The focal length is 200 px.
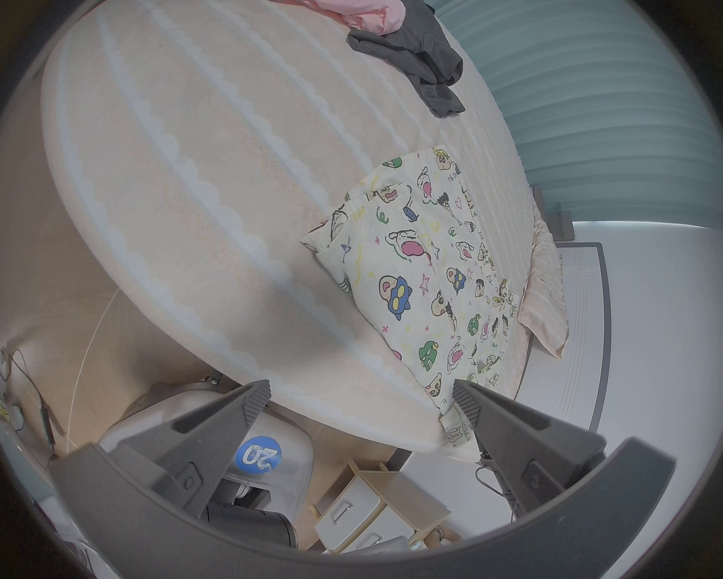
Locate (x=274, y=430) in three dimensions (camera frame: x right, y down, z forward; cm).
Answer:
(-17.8, 28.9, 32.8)

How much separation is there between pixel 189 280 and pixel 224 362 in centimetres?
7.1

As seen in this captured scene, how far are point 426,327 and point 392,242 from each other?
124 millimetres

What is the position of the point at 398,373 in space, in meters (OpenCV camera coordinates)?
(0.049, 0.109, 0.240)

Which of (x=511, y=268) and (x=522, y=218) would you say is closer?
(x=511, y=268)

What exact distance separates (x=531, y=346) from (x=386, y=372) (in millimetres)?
1032

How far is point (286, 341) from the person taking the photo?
160mm

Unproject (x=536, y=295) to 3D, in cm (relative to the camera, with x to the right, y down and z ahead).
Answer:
(70.7, 2.4, 62.5)

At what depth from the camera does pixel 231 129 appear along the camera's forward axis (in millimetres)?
117

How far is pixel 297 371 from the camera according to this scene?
0.550ft

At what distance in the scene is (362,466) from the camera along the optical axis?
78.1cm

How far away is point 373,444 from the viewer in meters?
0.821

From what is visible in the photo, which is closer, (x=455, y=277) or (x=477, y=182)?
(x=455, y=277)

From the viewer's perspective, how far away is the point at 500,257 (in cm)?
45.1

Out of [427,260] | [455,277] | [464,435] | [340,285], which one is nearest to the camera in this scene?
[340,285]

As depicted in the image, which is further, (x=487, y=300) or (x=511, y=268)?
(x=511, y=268)

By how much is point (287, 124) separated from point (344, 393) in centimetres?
28.0

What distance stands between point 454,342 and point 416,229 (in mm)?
208

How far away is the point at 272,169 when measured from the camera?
14.2 cm

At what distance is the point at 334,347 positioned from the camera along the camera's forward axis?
0.610ft

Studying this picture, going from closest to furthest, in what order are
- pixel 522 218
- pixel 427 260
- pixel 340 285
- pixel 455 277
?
pixel 340 285
pixel 427 260
pixel 455 277
pixel 522 218

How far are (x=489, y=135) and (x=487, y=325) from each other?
1.946ft

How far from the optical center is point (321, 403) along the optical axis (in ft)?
0.609
